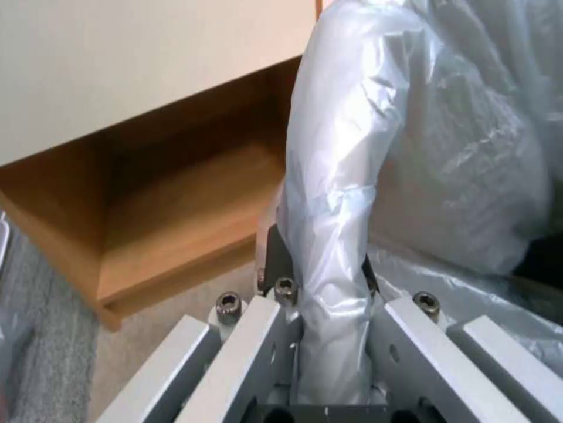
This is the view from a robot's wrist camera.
Input: Which one is less deep in the scene, the spot at (89, 355) or the spot at (197, 86)?
1: the spot at (89, 355)
2: the spot at (197, 86)
Output: 2: the spot at (197, 86)
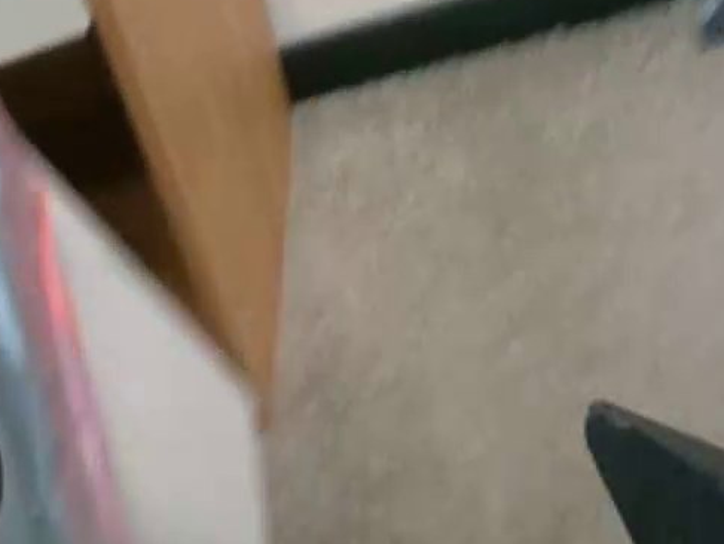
Input: Which one is less deep in the scene, the spot at (348, 509) or the spot at (350, 243)?
1: the spot at (348, 509)
2: the spot at (350, 243)
Output: 1: the spot at (348, 509)
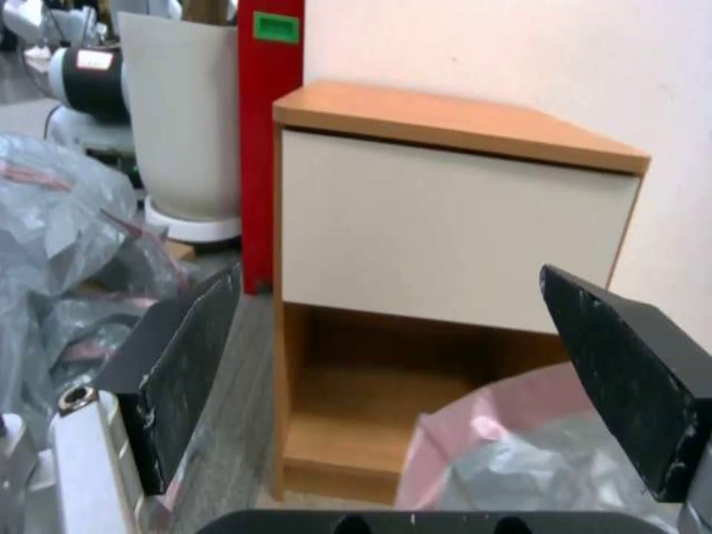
Input: Which one is less deep in the scene, the spot at (683, 282) or the table at (444, 222)?
1: the table at (444, 222)
2: the spot at (683, 282)
Output: 1: the table at (444, 222)
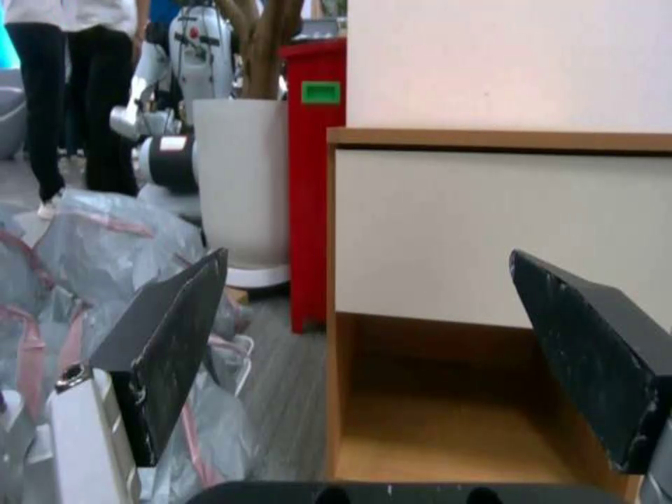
Input: Which one is less deep in the scene, the spot at (273, 283) or the table at (490, 216)?
1: the table at (490, 216)
2: the spot at (273, 283)
Output: 1: the table at (490, 216)
